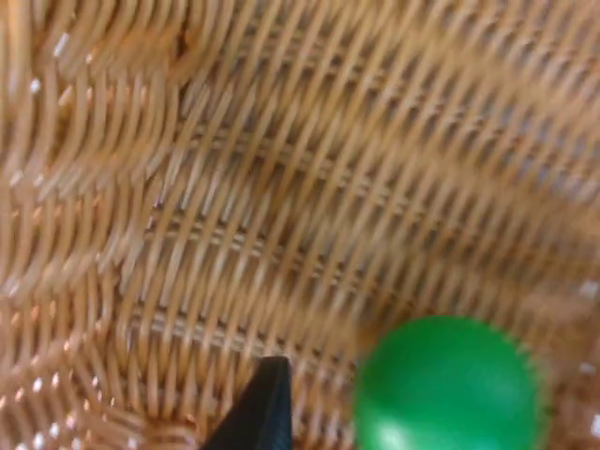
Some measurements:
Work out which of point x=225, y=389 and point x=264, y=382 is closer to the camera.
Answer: point x=264, y=382
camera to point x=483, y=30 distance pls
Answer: 15.4 centimetres
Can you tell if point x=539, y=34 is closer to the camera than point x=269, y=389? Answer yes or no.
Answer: no
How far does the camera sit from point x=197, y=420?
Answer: 17.2 centimetres
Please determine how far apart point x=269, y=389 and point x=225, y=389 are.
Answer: 7.6 centimetres
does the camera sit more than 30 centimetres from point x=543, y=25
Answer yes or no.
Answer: no
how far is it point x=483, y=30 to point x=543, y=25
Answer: 1.6 centimetres
